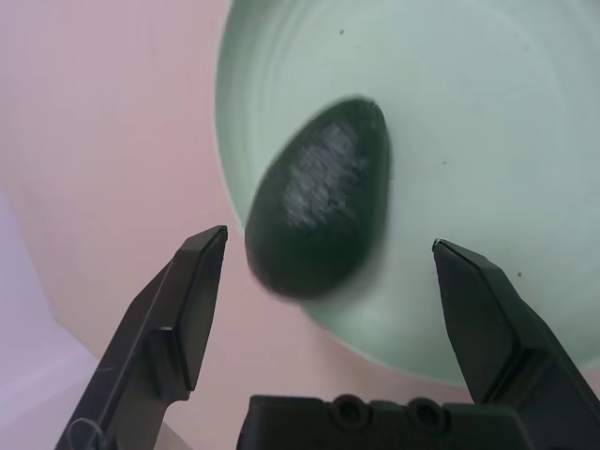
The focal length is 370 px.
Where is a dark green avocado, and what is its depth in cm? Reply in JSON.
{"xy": [320, 206], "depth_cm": 13.5}
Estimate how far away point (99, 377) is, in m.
0.068
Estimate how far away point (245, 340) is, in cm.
29.9
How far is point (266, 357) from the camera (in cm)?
28.6
